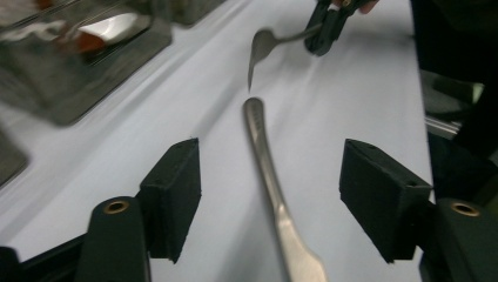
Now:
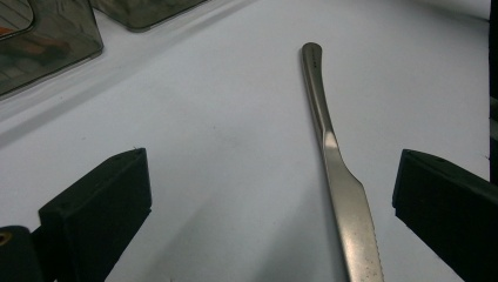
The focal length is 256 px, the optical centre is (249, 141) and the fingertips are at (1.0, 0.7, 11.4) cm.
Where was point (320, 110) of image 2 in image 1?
[269, 182]
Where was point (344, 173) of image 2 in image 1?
[299, 250]
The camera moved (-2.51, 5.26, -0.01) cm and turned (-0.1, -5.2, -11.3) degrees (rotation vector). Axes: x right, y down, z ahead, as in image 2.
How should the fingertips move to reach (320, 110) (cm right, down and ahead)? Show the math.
Same point in image 1: (269, 182)
Lens distortion: small
Corrected for the turn = (269, 182) rotated by (0.1, 5.2, 11.3) degrees = (284, 187)
Disparity in y = 187 − 110 = 77 px
Pixels from centre = 187 − 141 = 46 px
Depth = (focal length × move down − pixels from centre × move ahead) / disparity = (256 × 5.26 − 46 × (-0.01)) / 77 = (1346.56 − (-0.46)) / 77 = 1347.02 / 77 = 17.5 cm
Right of the camera = (x − centre x) × depth / focal length = (320 − 249) × 17.5 / 256 = 4.9 cm
Down from the camera = (y − centre y) × depth / focal length = (110 − 141) × 17.5 / 256 = -2.1 cm
Offset = (right, down, depth) − fingertips = (4.9, -2.1, 17.5) − (1.0, 0.7, 11.4) = (3.9, -2.8, 6.1) cm
Between the fingers? no
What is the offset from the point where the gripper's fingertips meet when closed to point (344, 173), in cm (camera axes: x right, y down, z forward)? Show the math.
Same point in image 1: (299, 250)
Lens distortion: small
Corrected for the turn = (299, 250) rotated by (0.1, 5.2, 11.3) degrees = (300, 262)
Disparity in y = 262 − 173 = 89 px
Pixels from centre = 262 − 141 = 121 px
Depth = (focal length × move down − pixels from centre × move ahead) / disparity = (256 × 5.26 − 121 × (-0.01)) / 89 = (1346.56 − (-1.21)) / 89 = 1347.77 / 89 = 15.1 cm
Right of the camera = (x − centre x) × depth / focal length = (344 − 249) × 15.1 / 256 = 5.6 cm
Down from the camera = (y − centre y) × depth / focal length = (173 − 141) × 15.1 / 256 = 1.9 cm
Offset = (right, down, depth) − fingertips = (5.6, 1.9, 15.1) − (1.0, 0.7, 11.4) = (4.6, 1.2, 3.7) cm
Between the fingers? no
